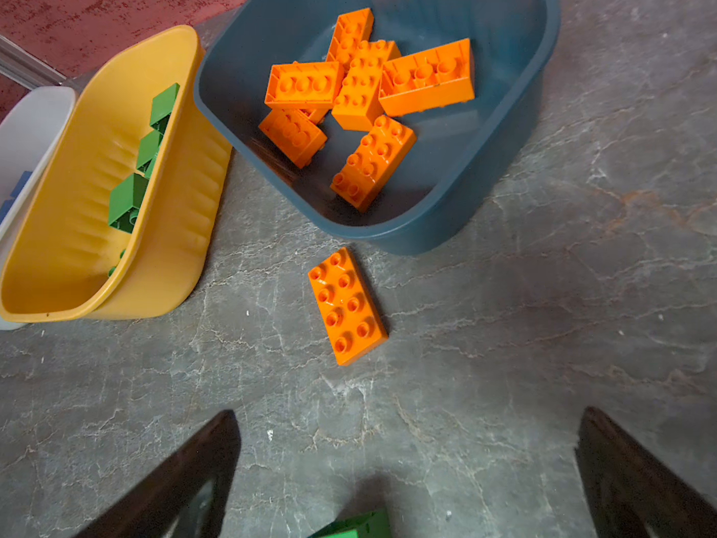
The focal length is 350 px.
Cropping away the half of the image without the yellow tub seen at (56, 283), which half would be kept, right or left?
left
Would the yellow tub seen at (56, 283) have to move rightward in the picture to reach its centre?
yes
In standard image coordinates, is the x value of the green brick seen at (127, 194) greater than half the image width?
no
